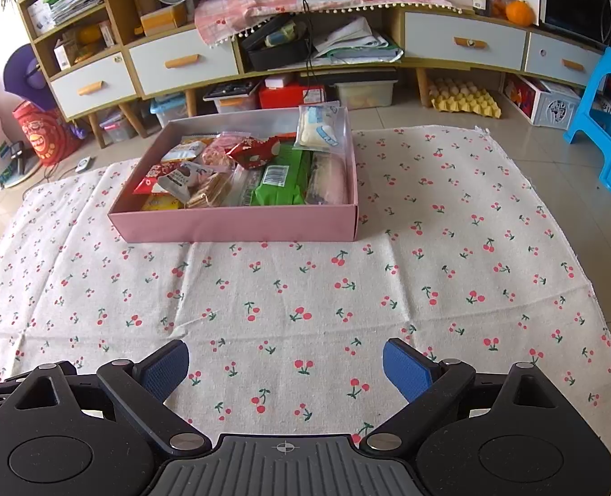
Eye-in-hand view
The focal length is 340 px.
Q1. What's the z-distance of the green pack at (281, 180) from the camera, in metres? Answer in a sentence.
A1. The green pack at (281, 180) has a depth from the camera of 0.309 metres.

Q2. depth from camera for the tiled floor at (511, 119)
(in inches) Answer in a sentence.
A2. From the viewpoint of this photo, the tiled floor at (511, 119) is 42.3 inches away.

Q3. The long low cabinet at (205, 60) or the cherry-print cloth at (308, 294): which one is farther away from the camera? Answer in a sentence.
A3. Of the long low cabinet at (205, 60) and the cherry-print cloth at (308, 294), the more remote from the camera is the long low cabinet.

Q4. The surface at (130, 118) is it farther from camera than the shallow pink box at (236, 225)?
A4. Yes

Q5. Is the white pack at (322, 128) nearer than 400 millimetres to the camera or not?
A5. Yes

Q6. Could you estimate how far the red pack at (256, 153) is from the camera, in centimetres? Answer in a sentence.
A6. The distance from the camera to the red pack at (256, 153) is 32.1 centimetres.

